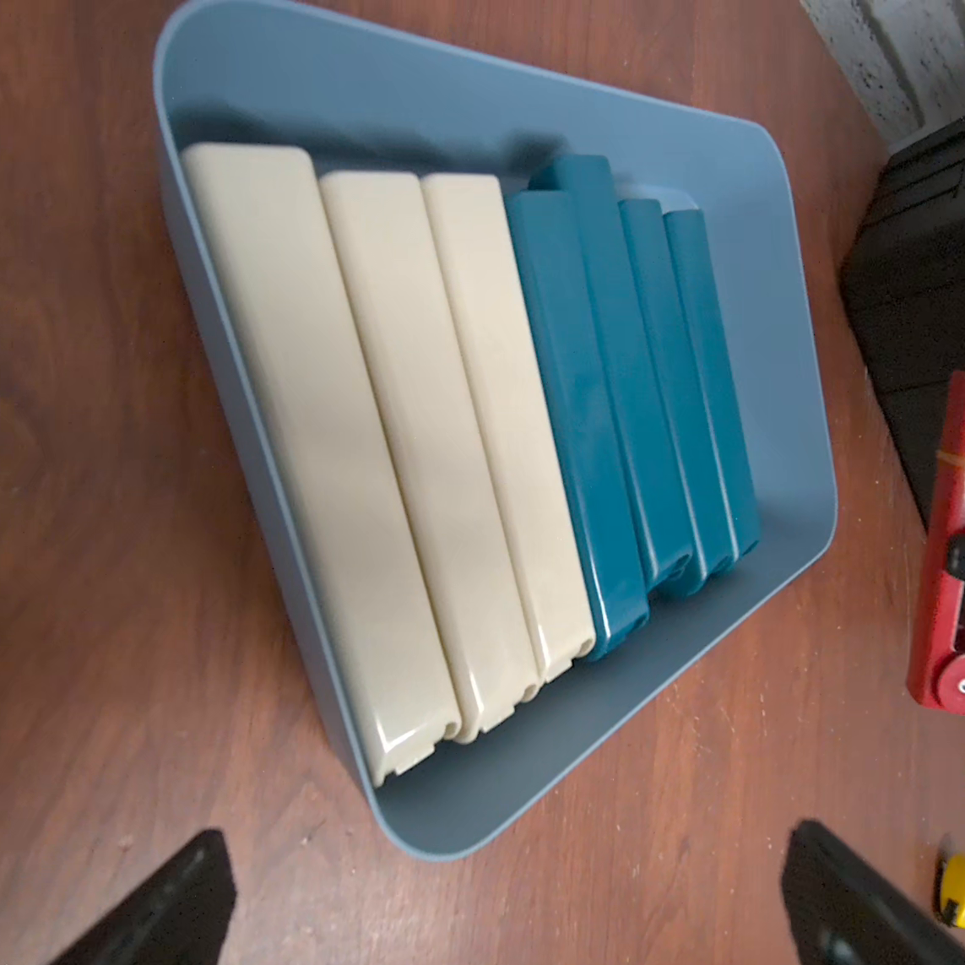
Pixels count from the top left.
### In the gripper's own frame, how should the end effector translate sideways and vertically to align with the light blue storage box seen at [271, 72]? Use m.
0.059 m to the left / 0.115 m up

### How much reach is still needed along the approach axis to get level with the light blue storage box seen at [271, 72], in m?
0.104 m

